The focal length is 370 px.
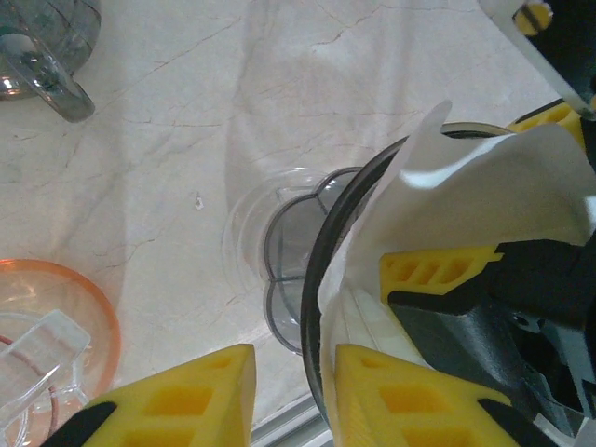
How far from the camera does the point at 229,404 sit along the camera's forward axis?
6.2 cm

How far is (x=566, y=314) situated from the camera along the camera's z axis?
0.239 feet

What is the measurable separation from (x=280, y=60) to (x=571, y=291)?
23.4cm

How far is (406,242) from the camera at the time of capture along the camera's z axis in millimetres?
125

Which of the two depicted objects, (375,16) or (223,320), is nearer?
(223,320)

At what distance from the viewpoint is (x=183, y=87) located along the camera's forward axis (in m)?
0.239

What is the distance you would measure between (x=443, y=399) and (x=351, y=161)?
22.8cm

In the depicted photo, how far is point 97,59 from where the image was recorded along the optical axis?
0.729 ft

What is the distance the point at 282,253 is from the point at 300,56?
16.8 cm

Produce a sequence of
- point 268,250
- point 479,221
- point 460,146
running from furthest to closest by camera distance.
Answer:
point 268,250 > point 479,221 > point 460,146

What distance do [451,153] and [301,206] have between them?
0.077m

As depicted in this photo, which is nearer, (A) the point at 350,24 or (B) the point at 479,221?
(B) the point at 479,221

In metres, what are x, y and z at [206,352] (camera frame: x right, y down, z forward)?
(-0.060, 0.088, 0.251)

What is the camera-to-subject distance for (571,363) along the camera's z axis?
8.0 cm

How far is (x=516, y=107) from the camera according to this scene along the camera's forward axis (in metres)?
0.325

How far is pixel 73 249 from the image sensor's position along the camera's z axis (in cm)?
22.3

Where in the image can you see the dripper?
(307, 298)

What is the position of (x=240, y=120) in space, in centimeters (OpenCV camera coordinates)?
(-3.6, -7.2, 25.1)
